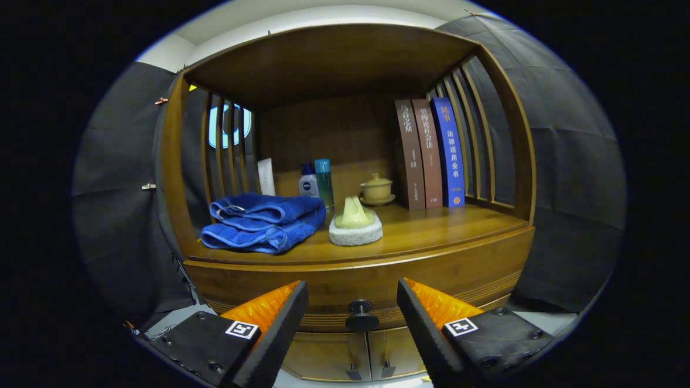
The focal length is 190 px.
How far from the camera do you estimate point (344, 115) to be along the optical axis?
1.686 ft

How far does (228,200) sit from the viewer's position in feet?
0.975

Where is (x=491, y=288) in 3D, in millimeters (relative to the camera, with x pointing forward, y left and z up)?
(177, -206, -148)

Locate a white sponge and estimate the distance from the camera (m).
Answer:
[356, 234], 0.234 m

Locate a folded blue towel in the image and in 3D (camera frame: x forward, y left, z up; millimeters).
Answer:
(263,222), at (253, 116, -45)

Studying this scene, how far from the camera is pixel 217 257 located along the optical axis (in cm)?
20.8

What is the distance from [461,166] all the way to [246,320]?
0.422m

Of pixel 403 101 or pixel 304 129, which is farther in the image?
pixel 304 129

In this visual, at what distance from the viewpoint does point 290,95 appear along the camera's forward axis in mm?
449

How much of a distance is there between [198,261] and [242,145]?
0.344m

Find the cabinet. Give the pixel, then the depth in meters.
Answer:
(353,281), 0.186 meters

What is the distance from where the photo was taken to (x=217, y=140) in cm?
33.1

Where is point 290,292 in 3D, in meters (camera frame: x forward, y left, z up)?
(0.115, 0.039, -0.080)

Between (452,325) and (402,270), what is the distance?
0.132 meters

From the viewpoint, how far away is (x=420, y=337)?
67 millimetres

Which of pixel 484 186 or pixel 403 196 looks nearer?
pixel 484 186

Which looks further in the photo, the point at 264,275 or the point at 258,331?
the point at 264,275

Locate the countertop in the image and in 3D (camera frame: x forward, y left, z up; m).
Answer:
[441,234], at (0.229, -0.129, -0.060)

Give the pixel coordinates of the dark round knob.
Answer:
(362,316)

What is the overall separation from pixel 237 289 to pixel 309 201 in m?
0.205

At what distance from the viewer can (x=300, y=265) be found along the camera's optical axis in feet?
0.650

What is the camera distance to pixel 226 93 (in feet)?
1.072

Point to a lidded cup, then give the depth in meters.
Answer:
(376, 189), 0.437 meters
